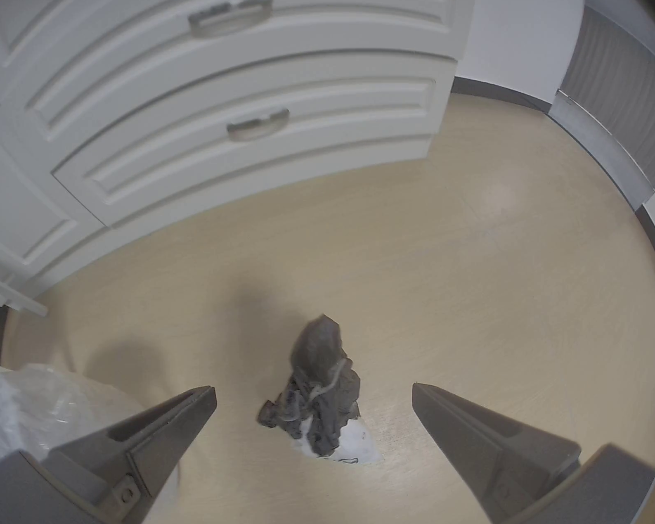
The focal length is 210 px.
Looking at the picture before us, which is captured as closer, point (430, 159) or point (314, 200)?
point (314, 200)

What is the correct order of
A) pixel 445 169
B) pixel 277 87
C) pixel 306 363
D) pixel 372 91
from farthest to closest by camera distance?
pixel 445 169 → pixel 372 91 → pixel 277 87 → pixel 306 363

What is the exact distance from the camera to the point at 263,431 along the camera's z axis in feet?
0.77

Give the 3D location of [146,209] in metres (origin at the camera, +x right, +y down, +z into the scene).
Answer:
(-0.392, -0.124, 0.370)

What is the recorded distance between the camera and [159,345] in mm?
294

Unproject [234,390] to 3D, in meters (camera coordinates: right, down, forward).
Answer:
(-0.135, 0.186, 0.262)

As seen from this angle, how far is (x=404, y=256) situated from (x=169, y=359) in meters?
0.45

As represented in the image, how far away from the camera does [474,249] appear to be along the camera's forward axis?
0.38 m

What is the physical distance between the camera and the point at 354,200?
0.45m

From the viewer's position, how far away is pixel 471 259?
1.213ft

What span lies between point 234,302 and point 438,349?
33.4cm

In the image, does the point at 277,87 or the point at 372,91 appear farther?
the point at 372,91

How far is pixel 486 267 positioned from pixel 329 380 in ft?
1.26

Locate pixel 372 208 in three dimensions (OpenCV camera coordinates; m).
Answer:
(0.092, -0.109, 0.434)

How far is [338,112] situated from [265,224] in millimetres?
257

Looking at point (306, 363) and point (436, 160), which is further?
point (436, 160)

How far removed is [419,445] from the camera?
22.0cm

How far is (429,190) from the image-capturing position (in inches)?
18.37

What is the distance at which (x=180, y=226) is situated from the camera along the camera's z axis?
42.8 centimetres

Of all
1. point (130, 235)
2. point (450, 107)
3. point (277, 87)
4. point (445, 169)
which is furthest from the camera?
point (450, 107)

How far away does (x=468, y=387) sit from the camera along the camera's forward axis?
0.845ft

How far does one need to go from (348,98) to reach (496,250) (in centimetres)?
40.7

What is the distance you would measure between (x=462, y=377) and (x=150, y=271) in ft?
2.02
